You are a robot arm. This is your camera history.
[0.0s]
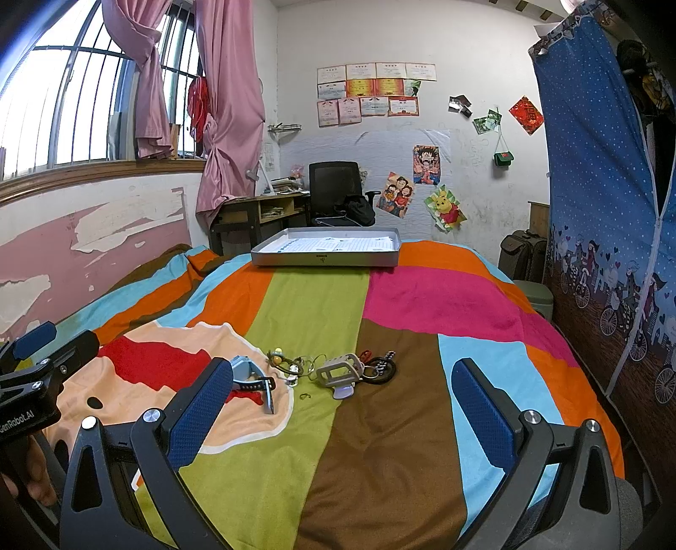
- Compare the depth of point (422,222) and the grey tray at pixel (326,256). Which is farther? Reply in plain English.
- Seen from the camera, of point (422,222) and the grey tray at pixel (326,256) the further one is point (422,222).
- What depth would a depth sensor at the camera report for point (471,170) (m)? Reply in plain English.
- In this image, the depth of point (471,170) is roughly 1.98 m.
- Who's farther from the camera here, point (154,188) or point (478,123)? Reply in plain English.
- In terms of distance to the camera, between point (154,188) and point (478,123) the larger belongs to point (478,123).
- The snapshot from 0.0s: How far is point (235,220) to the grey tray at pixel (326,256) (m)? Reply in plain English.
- A string stretched from point (235,220) to the grey tray at pixel (326,256) would measure 1.05 m.
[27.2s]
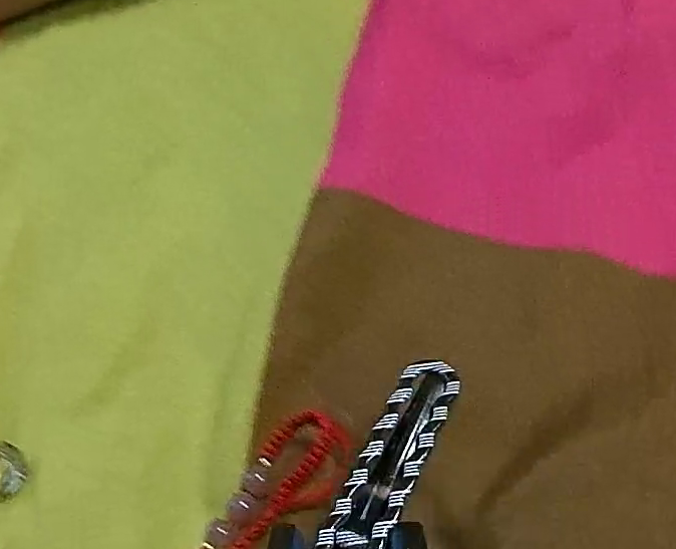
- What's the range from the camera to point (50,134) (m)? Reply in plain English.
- Measured from the camera, point (50,134) is 0.24 m away.
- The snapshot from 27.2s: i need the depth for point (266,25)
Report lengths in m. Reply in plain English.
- Relative to the camera, point (266,25) sits at a depth of 0.23 m.
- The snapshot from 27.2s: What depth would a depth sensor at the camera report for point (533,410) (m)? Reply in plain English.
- Measured from the camera, point (533,410) is 0.15 m away.
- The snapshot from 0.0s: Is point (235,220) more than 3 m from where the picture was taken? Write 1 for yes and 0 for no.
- 0
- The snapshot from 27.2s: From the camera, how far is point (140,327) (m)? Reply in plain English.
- The scene depth at point (140,327) is 0.19 m.
